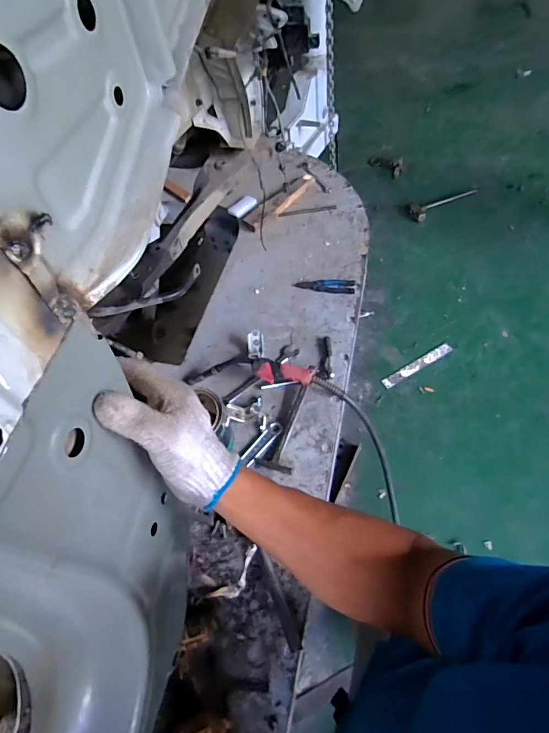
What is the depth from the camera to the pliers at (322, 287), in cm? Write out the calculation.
Edge pixels: (294, 286), (356, 286)
Physical size parallel to the image plane ≈ 21.0 cm
Size in pixels = 356 - 294 = 62 px
Focal length ≈ 420 px
Depth = focal length * physical size / size in pixels = 420 * 21.0 / 62 = 142.3 cm
